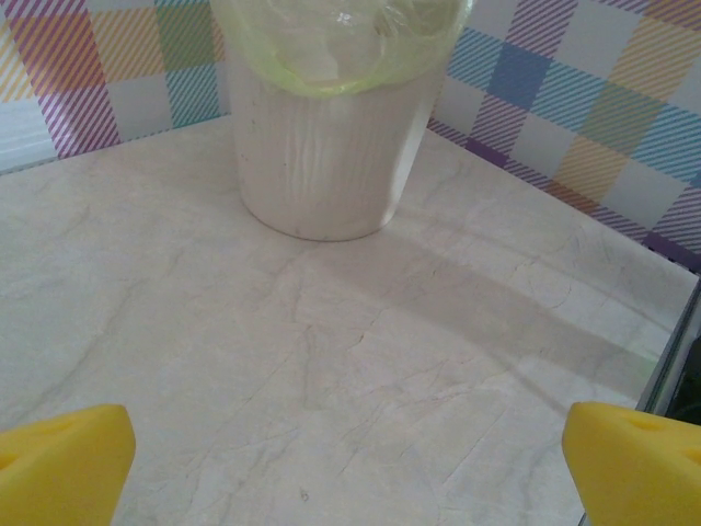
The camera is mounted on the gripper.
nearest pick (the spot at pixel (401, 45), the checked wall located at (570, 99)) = the spot at pixel (401, 45)
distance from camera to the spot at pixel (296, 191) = 474 millimetres
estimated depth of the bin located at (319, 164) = 442 millimetres
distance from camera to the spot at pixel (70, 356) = 376 millimetres
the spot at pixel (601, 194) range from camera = 712 millimetres
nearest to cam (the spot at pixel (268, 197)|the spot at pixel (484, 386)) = the spot at pixel (484, 386)
